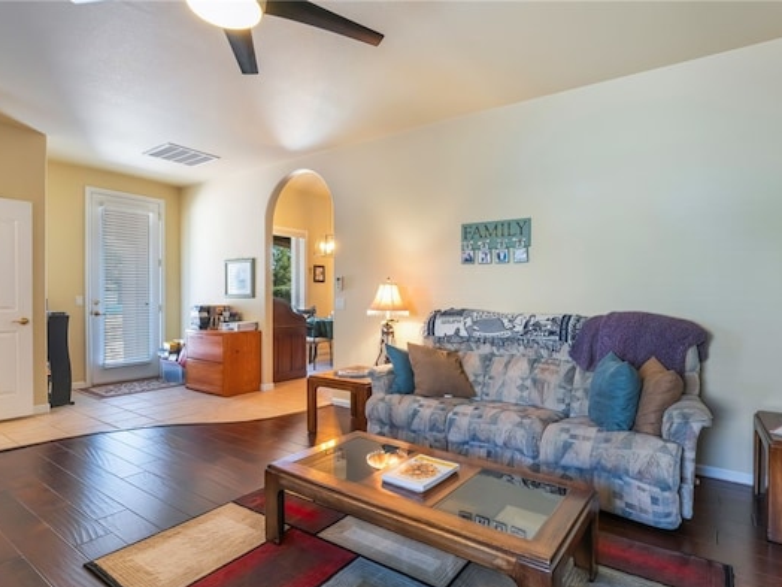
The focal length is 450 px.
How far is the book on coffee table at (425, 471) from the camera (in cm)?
188.8
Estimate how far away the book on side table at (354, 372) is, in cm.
396.2
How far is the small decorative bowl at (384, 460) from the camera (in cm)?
216.4
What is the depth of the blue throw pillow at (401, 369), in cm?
336.7
